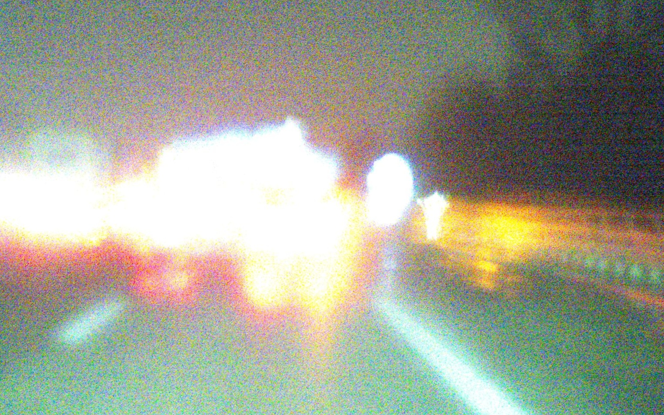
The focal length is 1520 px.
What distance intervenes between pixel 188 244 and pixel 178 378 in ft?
127

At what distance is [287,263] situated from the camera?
109 ft

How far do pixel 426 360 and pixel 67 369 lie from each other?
11.6 ft

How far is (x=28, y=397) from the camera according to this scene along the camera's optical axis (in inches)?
448

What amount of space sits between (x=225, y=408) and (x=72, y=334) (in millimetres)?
5984

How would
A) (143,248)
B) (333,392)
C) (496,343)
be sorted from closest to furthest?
(333,392) < (496,343) < (143,248)

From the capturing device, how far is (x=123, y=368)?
46.3 ft

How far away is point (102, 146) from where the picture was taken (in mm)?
55526

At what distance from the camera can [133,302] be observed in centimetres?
2144

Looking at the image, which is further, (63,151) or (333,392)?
(63,151)

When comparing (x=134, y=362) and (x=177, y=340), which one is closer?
(x=134, y=362)

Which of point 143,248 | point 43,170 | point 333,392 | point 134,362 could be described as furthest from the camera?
point 43,170

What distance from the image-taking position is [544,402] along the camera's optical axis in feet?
36.6

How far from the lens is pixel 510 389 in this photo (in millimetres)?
12420

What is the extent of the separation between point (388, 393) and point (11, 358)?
12.6 ft

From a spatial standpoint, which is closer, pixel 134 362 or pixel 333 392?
pixel 333 392

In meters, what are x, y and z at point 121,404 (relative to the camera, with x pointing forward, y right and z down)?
(11.03, -1.53, 1.42)

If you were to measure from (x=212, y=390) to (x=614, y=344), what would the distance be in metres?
5.83

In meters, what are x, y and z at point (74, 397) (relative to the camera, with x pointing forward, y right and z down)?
(11.58, -1.97, 1.44)

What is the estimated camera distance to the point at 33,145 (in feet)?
181

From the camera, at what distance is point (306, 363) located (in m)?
14.0

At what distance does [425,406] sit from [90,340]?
5938 millimetres

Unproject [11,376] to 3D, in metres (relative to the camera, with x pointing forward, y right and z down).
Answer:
(12.98, -2.75, 1.44)
